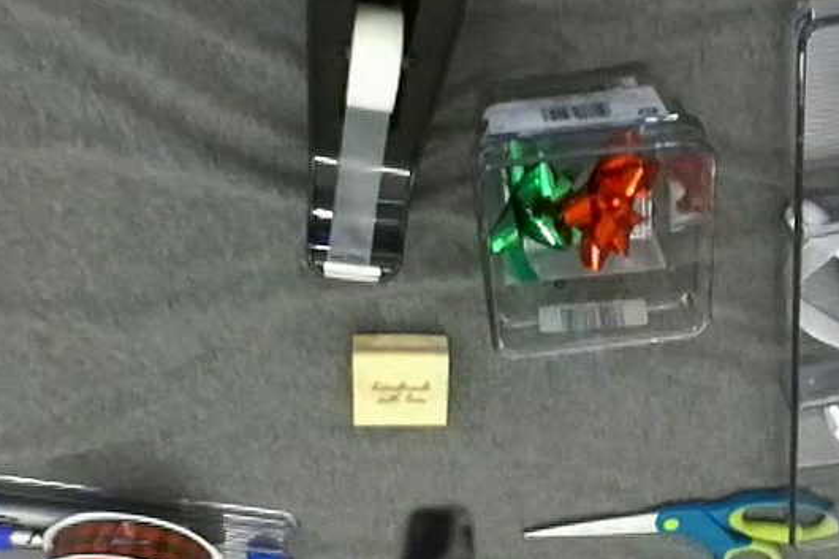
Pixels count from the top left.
* **wooden block position in the image:** (399, 380)
* **the toaster_width:** not visible
